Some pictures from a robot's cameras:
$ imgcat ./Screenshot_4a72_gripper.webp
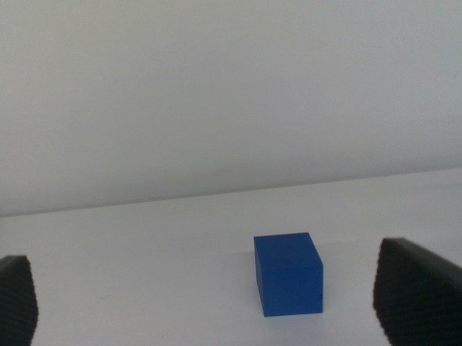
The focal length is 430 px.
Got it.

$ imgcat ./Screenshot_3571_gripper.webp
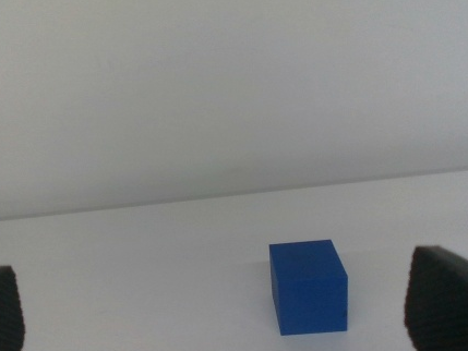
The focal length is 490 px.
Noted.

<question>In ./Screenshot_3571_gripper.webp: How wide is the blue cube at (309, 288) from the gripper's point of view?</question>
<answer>53 millimeters</answer>
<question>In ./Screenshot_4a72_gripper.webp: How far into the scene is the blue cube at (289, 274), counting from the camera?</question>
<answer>353 millimeters</answer>
